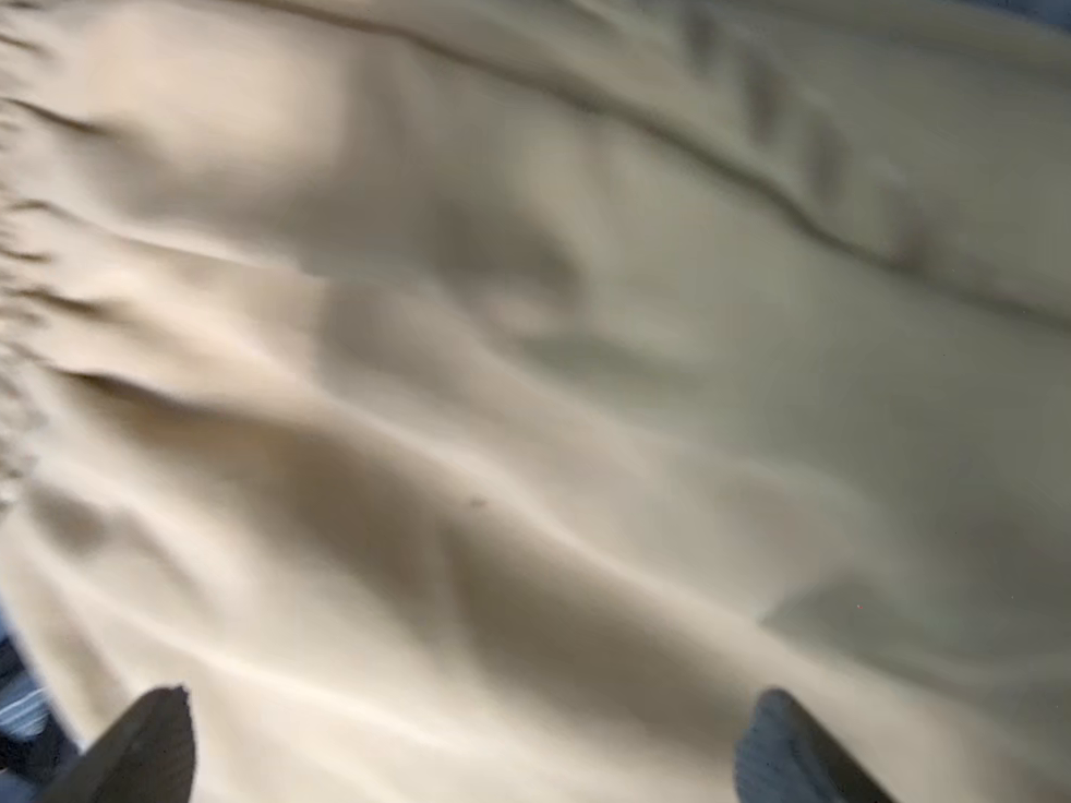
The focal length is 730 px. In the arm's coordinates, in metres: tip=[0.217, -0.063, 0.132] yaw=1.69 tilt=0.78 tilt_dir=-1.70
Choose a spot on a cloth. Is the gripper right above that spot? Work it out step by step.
Cloth: pixel (610, 322)
Spot straight below the gripper: (598, 607)
Gap right in the picture ≈ 0.003 m
Gap up in the picture ≈ 0.047 m
Picture right, in the arm's axes = (cos(yaw), sin(yaw)) = (cos(1.69), sin(1.69)) = (-0.119, 0.993)
Picture up, in the arm's axes = (-sin(yaw), cos(yaw)) = (-0.993, -0.119)
Move = gap right × picture right + gap up × picture up = 0.003 × (-0.119, 0.993) + 0.047 × (-0.993, -0.119) = (-0.047, -0.003) m
Goal = tip + move = (0.217, -0.063) + (-0.047, -0.003) = (0.170, -0.066) m
Length of the move = √((-0.047)² + (-0.003)²) = 0.047 m
Lined up (within 0.02 m)? 0.047 ≥ 0.02, so no
